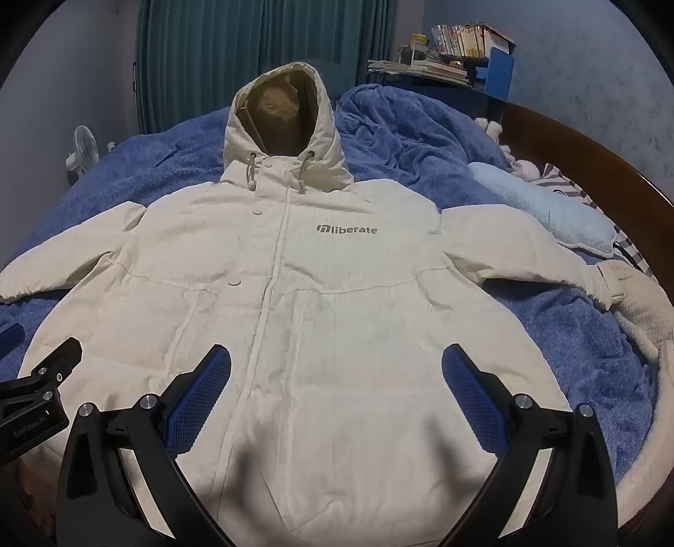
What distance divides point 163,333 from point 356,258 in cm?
23.0

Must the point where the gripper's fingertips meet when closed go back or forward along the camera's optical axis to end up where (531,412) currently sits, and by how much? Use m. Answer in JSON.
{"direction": "back", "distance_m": 0.075}

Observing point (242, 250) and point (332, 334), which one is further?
point (242, 250)

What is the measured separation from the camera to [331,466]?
0.119 metres

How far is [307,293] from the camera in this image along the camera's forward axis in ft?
0.873

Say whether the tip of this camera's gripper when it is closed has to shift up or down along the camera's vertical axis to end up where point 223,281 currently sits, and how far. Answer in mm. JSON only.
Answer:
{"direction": "up", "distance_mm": 31}

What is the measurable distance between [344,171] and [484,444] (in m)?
0.460

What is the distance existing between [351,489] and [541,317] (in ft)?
0.968

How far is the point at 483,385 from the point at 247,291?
241 mm

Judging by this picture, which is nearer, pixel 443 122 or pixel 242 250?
pixel 242 250

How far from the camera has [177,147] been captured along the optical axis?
25.21 inches

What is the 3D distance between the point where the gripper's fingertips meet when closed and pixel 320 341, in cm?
8.8

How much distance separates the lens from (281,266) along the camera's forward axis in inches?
11.69

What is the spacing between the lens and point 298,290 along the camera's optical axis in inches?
10.61

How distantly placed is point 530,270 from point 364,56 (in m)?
2.214

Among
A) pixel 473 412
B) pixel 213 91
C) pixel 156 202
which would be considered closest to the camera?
pixel 473 412

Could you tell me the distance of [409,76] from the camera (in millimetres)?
1026

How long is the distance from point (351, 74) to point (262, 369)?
227.9 cm

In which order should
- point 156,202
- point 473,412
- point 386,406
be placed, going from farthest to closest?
point 156,202
point 386,406
point 473,412

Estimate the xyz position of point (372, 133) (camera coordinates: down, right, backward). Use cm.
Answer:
(-44.8, 10.8, -72.5)

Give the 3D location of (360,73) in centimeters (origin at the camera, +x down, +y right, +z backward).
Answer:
(-167.8, 19.0, -165.7)

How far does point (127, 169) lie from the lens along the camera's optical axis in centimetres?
56.4

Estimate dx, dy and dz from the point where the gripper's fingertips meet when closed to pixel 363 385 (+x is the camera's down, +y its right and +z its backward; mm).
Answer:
(42, 17, -45)

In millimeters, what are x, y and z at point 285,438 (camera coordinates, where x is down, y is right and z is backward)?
(101, -32, -136)

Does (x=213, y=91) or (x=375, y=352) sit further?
(x=213, y=91)

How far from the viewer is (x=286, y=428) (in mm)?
143

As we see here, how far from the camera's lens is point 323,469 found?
0.118 metres
